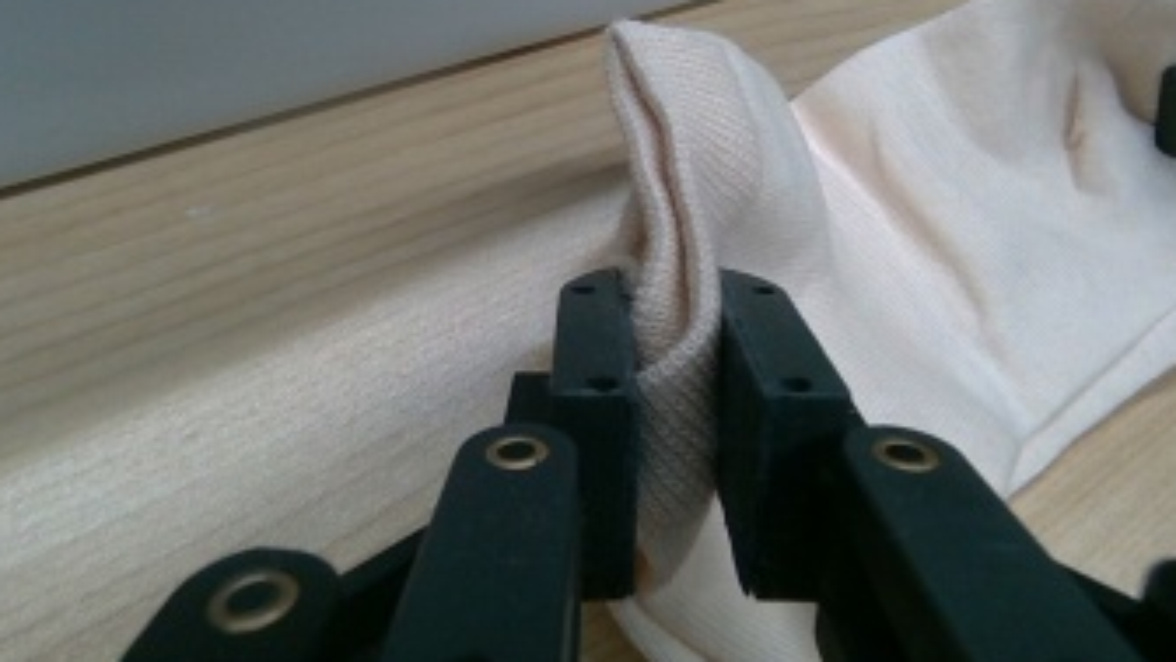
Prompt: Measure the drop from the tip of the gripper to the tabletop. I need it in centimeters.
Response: 2.1 cm

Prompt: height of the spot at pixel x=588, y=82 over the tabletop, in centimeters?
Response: 0.0 cm

